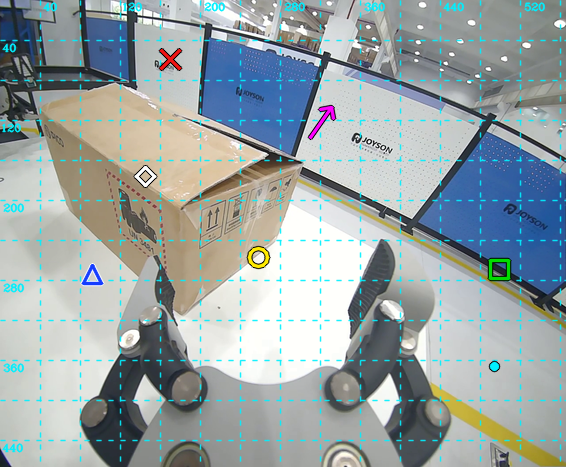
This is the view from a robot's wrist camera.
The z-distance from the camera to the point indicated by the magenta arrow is 213.1 cm.
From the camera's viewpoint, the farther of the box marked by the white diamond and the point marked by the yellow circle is the point marked by the yellow circle.
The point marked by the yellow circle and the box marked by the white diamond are 23.8 cm apart.
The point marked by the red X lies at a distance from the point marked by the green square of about 448.6 cm.
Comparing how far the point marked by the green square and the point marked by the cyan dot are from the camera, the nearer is the point marked by the cyan dot.
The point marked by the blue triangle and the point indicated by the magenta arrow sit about 245.2 cm from each other.
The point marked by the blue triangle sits 28.3 cm from the camera.
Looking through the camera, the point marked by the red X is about 254.2 cm away.
